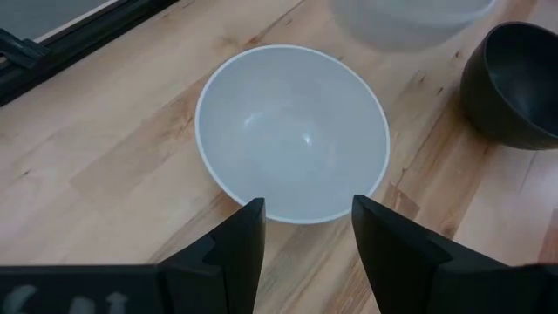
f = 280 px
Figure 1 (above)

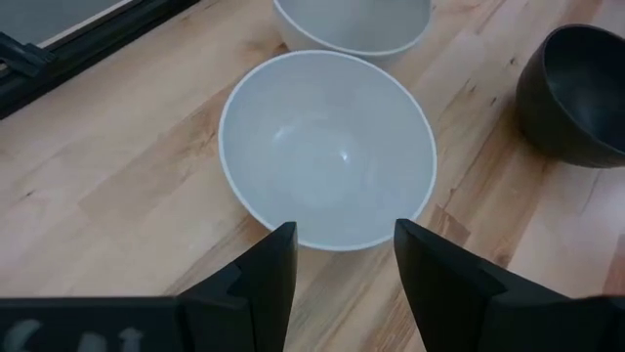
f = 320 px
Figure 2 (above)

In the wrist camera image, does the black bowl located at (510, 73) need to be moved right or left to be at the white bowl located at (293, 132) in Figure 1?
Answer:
Left
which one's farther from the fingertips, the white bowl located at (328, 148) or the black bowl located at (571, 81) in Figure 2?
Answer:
The black bowl
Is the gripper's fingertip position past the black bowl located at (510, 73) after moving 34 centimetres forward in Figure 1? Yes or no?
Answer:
Yes
